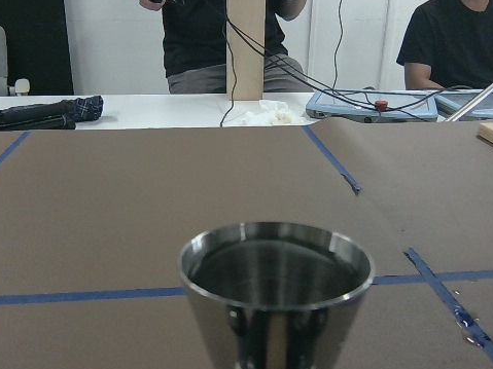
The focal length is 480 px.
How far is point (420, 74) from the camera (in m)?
1.795
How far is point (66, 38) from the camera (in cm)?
227.9
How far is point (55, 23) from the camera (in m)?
2.246
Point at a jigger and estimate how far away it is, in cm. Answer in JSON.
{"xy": [286, 320], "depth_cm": 14.0}
